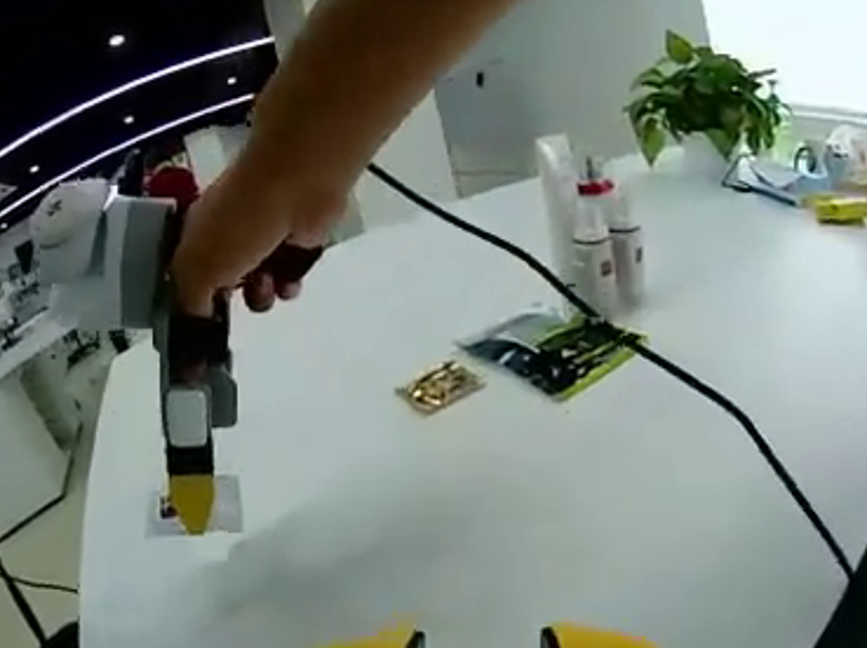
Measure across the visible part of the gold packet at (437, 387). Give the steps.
True span: about 6.3 cm
Opposite edges: (408, 403), (471, 371)
Span in the image = sqrt((471 - 408)^2 + (403 - 371)^2) = 71 px
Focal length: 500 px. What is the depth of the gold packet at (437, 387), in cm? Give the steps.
Depth = focal length * true span / span in the image = 500 * 6.3 / 71 = 44.4 cm
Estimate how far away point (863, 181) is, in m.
0.70
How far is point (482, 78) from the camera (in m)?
2.98
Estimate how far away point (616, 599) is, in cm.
22.4
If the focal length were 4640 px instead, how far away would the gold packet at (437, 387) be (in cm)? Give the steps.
Depth = focal length * true span / span in the image = 4640 * 6.3 / 71 = 411.7 cm
